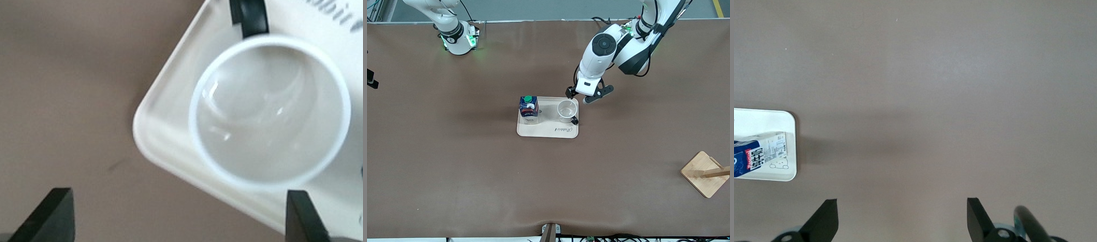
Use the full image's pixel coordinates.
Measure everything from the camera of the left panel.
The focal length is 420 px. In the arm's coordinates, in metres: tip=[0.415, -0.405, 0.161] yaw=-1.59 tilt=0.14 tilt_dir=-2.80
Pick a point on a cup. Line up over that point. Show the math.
Cup: at (271, 111)
Going straight down, the gripper lands at: (180, 94)
Error right in the picture ~ 0.070 m
Error up in the picture ~ -0.017 m
Picture right, in the arm's axes = (cos(yaw), sin(yaw)) = (cos(-1.59), sin(-1.59)) = (-0.019, -1.000)
Picture up, in the arm's axes = (-sin(yaw), cos(yaw)) = (1.000, -0.019)
Move = error right * picture right + error up * picture up = 0.070 * (-0.019, -1.000) + (-0.017) * (1.000, -0.019) = (-0.018, -0.070) m
New position = tip + move = (0.415, -0.405) + (-0.018, -0.070) = (0.397, -0.475) m
Length of the move = sqrt((-0.018)**2 + (-0.070)**2) = 0.072 m
Lined up before moving (within 0.02 m)? 0.072 >= 0.02, so no
